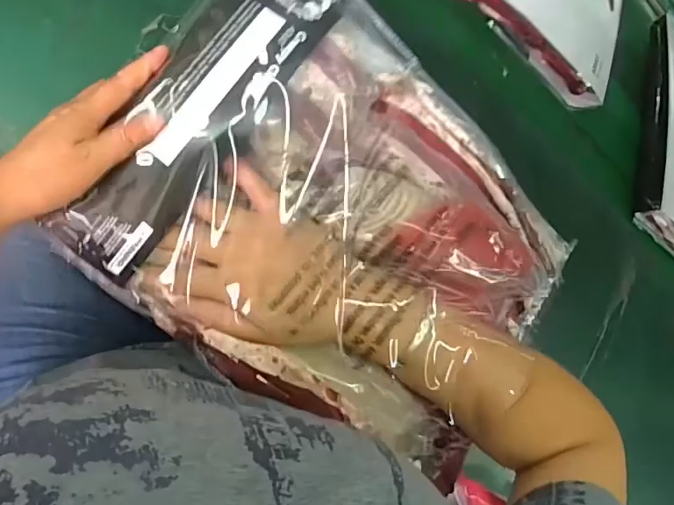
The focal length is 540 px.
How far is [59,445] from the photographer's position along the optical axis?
7.77 inches

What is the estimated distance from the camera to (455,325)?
374 mm

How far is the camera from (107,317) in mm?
475

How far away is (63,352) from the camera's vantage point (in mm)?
448

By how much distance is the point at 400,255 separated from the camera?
40.2cm

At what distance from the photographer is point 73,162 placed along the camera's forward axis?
0.308 metres

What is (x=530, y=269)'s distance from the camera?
0.441 m

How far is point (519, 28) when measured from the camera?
20.76 inches

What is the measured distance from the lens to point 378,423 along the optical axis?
15.47 inches
